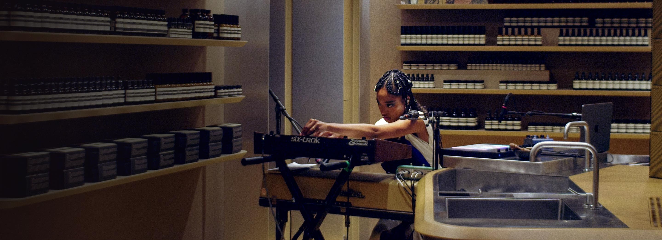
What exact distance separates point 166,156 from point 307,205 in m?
0.75

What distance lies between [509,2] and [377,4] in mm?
1338

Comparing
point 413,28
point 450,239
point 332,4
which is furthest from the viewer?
point 413,28

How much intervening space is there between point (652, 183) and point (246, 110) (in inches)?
92.6

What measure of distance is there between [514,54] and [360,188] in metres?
3.68

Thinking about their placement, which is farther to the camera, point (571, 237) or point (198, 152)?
point (198, 152)

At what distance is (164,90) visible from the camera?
2.94 meters

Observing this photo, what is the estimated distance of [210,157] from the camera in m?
3.26

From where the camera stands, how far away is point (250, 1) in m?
3.84

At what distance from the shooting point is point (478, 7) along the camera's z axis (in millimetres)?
5684

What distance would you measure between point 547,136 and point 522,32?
1929 mm

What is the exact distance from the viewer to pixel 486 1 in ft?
19.3

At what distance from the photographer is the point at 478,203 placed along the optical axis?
2293mm

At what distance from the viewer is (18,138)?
8.15ft

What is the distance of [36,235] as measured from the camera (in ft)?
8.41

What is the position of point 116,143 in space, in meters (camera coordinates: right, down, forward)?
(-0.98, 0.11, 2.71)

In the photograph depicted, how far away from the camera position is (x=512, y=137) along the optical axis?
5.90m

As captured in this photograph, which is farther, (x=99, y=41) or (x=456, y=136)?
(x=456, y=136)

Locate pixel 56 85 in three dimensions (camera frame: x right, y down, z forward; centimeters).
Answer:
(-111, -14, 240)

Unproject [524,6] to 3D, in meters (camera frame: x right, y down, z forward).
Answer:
(1.82, -1.06, 5.60)

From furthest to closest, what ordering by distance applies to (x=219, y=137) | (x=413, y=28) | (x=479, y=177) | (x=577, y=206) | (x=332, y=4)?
(x=413, y=28), (x=332, y=4), (x=219, y=137), (x=479, y=177), (x=577, y=206)

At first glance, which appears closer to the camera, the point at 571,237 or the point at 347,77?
the point at 571,237

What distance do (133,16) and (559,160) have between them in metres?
2.27
